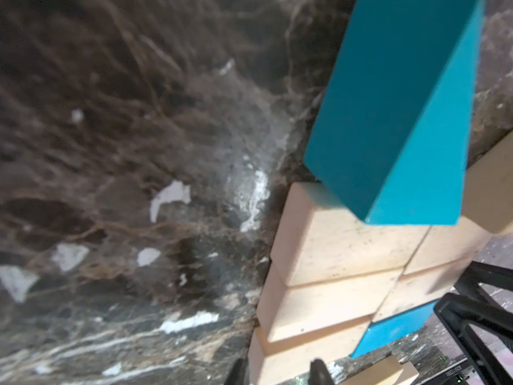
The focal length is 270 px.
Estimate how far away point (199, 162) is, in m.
0.066
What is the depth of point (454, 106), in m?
0.049
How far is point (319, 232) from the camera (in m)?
0.078
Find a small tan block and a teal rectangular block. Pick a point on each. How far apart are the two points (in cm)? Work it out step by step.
Small tan block: at (324, 245), depth ≈ 8.3 cm
Teal rectangular block: at (385, 154), depth ≈ 5.4 cm
Difference in the image plane ≈ 2.1 cm
Depth difference = 8.3 - 5.4 = 2.9 cm
Straight-line distance = √(difference in the image plane² + depth difference²) = √(2.1² + 2.9²) = 3.6 cm
